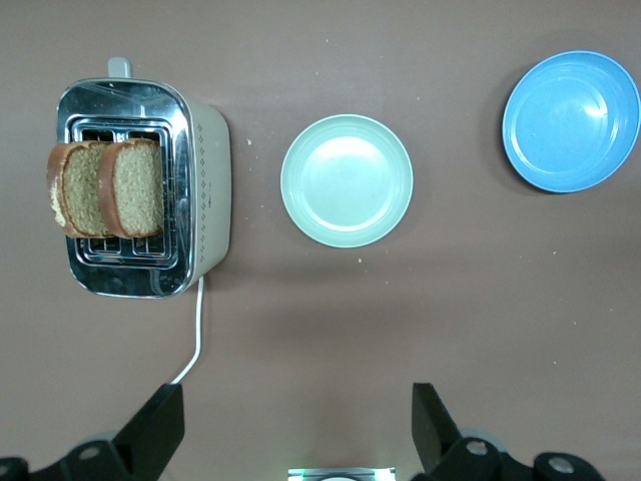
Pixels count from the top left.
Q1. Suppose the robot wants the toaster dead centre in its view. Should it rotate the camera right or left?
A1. left

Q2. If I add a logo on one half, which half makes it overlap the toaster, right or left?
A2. left

